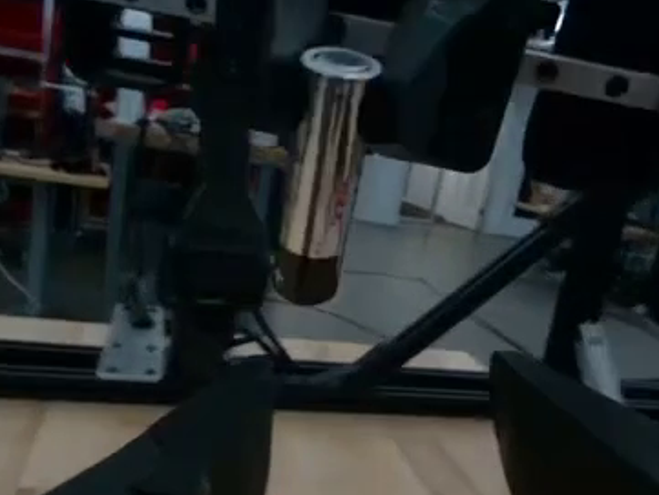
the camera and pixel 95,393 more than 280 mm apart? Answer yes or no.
yes
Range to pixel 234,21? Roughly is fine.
about 158 mm
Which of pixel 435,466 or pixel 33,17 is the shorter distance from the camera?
pixel 435,466
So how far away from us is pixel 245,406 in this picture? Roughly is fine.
about 82 mm
